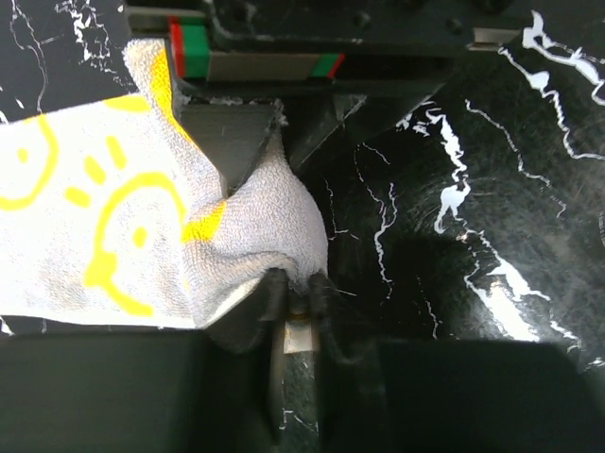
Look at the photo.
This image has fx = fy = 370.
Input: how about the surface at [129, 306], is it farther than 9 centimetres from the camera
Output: yes
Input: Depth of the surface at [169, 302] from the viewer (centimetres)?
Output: I'd say 19.1 centimetres.
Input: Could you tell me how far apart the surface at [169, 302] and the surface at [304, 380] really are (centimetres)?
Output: Roughly 8.0 centimetres in a straight line.
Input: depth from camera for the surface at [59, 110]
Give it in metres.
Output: 0.243 metres.
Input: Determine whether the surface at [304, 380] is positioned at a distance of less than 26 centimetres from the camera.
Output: yes
